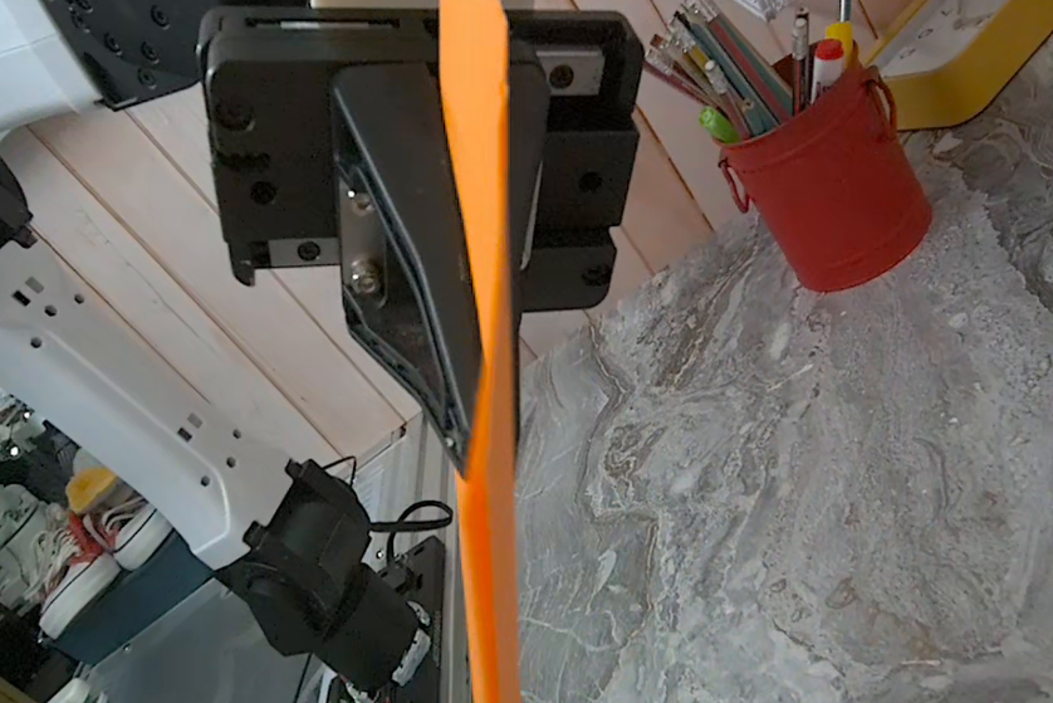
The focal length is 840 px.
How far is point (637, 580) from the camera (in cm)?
49.3
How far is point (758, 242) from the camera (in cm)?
67.0
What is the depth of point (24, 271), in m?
0.42
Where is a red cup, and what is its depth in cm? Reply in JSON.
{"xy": [827, 181], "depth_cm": 51.3}
